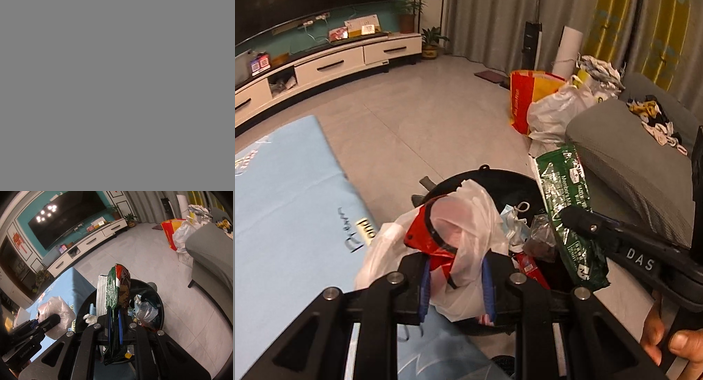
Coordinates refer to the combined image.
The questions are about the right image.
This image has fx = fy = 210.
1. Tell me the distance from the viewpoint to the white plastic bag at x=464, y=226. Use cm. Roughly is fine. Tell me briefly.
The camera is 10 cm from the white plastic bag at x=464, y=226.
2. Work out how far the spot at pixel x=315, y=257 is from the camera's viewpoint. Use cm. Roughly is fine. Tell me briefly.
Approximately 19 cm.
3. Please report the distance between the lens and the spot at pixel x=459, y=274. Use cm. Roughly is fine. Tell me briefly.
Estimated at 9 cm.
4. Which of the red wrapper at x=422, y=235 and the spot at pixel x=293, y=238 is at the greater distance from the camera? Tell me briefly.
The spot at pixel x=293, y=238 lies farther out.
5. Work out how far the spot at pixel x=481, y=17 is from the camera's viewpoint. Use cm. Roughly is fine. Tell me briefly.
Its depth is about 169 cm.
